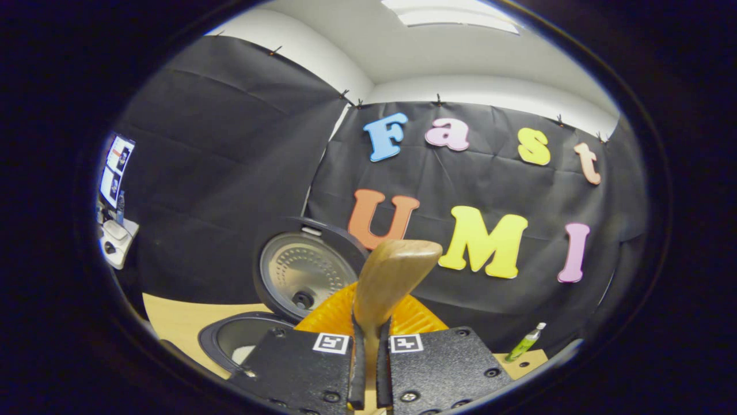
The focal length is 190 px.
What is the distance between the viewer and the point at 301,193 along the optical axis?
924 mm

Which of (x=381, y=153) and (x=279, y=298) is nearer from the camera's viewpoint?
(x=279, y=298)

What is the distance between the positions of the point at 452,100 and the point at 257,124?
1107mm

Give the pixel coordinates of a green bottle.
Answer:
(523, 343)

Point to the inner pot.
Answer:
[242,346]

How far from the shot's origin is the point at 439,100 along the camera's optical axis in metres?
0.846

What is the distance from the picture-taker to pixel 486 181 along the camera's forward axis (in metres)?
0.666

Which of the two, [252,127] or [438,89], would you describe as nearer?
[252,127]

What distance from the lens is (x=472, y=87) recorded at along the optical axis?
125.3cm

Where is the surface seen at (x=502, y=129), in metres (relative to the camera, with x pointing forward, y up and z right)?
(0.661, 0.481, 0.704)

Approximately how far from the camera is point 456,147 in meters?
0.755

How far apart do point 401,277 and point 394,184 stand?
0.789m

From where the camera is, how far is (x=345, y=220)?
2.810 ft

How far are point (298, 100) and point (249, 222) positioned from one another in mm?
786

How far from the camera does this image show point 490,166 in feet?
2.194

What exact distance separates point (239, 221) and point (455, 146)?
42.76 inches

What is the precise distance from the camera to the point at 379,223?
79.8 cm

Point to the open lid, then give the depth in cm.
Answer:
[302, 275], 26.7 cm

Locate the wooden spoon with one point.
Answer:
(394, 276)

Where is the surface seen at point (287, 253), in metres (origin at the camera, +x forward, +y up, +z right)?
(0.263, -0.075, -0.124)

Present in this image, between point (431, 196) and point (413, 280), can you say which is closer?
point (413, 280)
